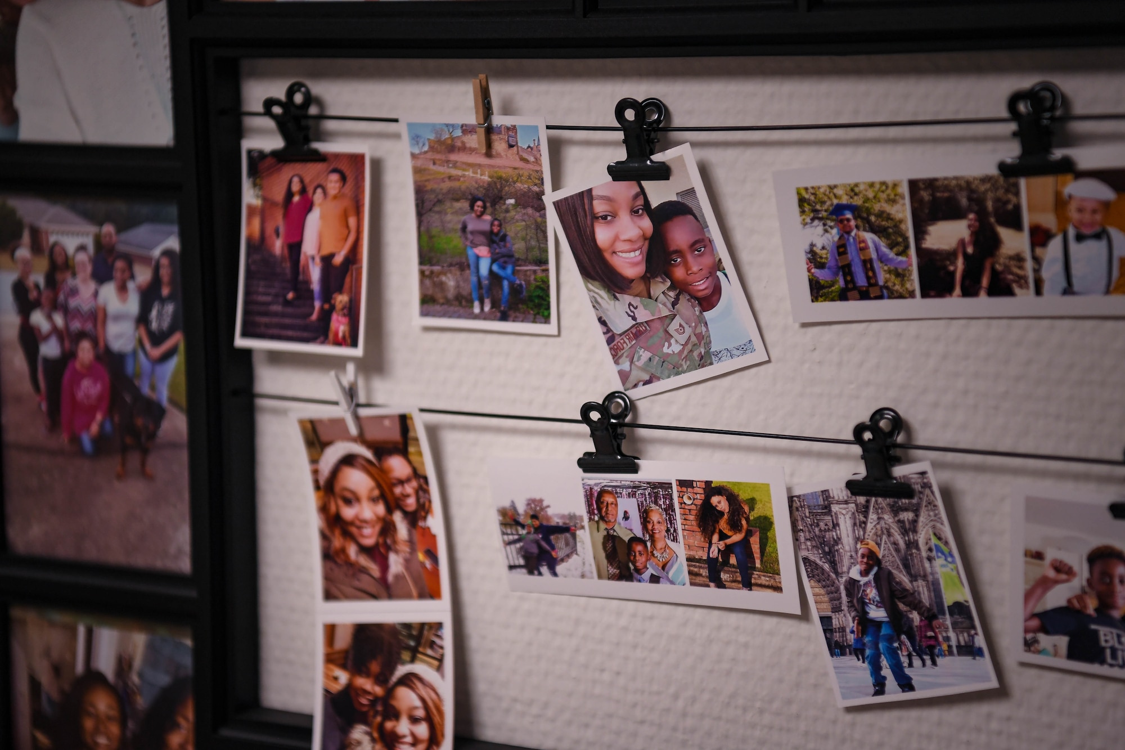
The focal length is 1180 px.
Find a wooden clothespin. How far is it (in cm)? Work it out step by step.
Location: (482, 111)
Edge pixels: (480, 73), (485, 155)
Apparent size = √((485 - 480)² + (155 - 73)²) = 82 px
Real size ≈ 3.1 cm
Depth = focal length · real size / apparent size = 1180 · 3.1 / 82 = 44.6 cm
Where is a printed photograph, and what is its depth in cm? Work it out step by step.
Location: (647, 533)
Edge pixels: (498, 517), (791, 551)
Apparent size = √((791 - 498)² + (551 - 517)²) = 295 px
Real size ≈ 11.5 cm
Depth = focal length · real size / apparent size = 1180 · 11.5 / 295 = 46.0 cm
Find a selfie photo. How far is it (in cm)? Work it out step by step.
Location: (657, 279)
Edge pixels: (603, 174), (702, 378)
Apparent size = √((702 - 603)² + (378 - 174)²) = 227 px
Real size ≈ 8.7 cm
Depth = focal length · real size / apparent size = 1180 · 8.7 / 227 = 45.2 cm
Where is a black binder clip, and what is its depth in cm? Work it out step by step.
Location: (1036, 132)
Edge pixels: (1034, 176), (1039, 81)
Apparent size = √((1039 - 1034)² + (176 - 81)²) = 95 px
Real size ≈ 3.2 cm
Depth = focal length · real size / apparent size = 1180 · 3.2 / 95 = 39.7 cm
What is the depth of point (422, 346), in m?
0.486
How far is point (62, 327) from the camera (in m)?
0.522
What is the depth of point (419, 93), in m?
0.471
